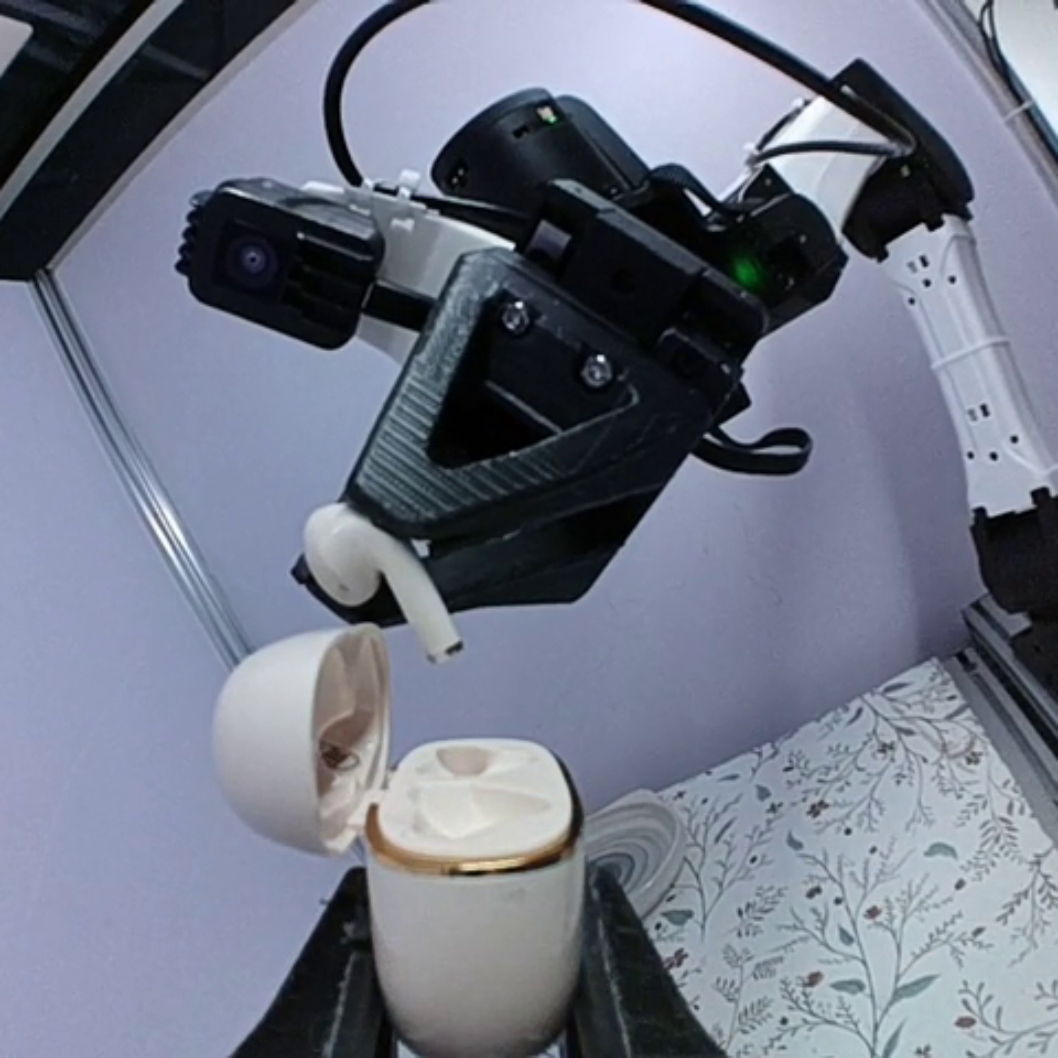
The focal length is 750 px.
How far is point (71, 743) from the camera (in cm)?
63.8
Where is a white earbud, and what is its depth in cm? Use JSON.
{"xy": [369, 565], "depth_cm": 11.7}
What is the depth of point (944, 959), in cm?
29.9
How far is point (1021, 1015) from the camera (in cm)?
23.2
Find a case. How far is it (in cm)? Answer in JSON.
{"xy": [474, 893], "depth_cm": 6.0}
